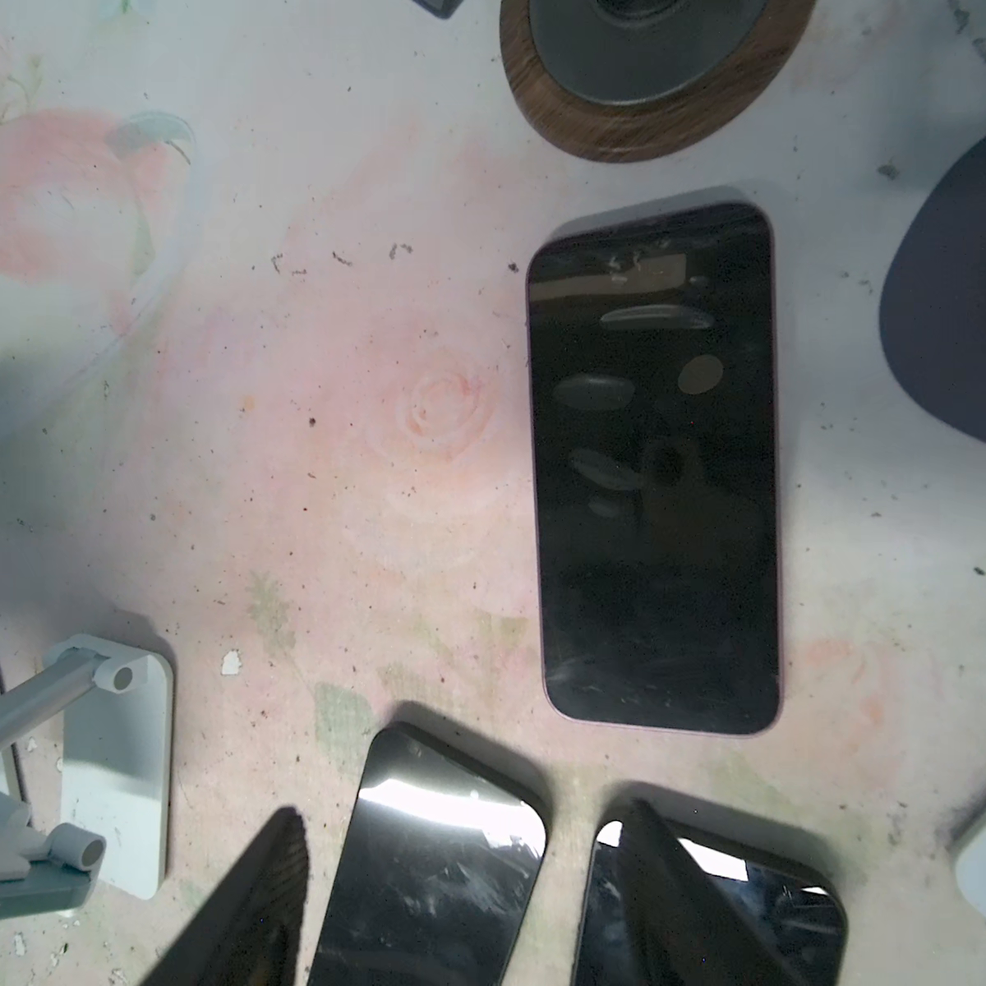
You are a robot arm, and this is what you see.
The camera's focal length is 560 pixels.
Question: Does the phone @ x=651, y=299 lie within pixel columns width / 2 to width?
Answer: yes

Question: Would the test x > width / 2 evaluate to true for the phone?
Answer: yes

